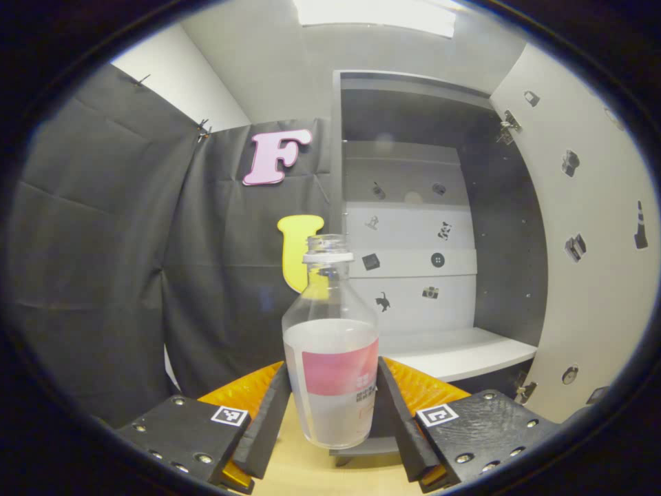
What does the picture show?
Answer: A robot gripper holds a clear bottle with a pink and white label in front of a dark curtain and an open grey cabinet.
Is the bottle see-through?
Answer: Yes, it's clear.
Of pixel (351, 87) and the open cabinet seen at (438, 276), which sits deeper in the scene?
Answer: open cabinet seen at (438, 276)
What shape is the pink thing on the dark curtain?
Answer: It is shaped like the letter F.
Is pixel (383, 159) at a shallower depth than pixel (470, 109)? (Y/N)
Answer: N
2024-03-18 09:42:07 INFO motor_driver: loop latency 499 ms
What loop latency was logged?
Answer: The logged loop latency was 499 ms.
